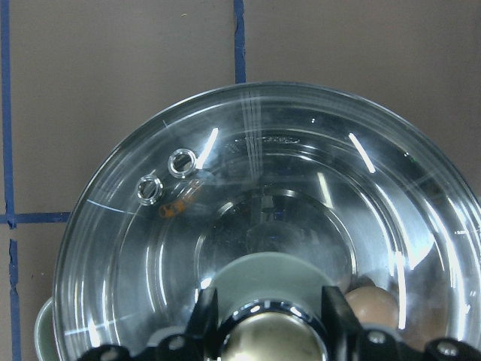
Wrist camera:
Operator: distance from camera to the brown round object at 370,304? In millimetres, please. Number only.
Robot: 254
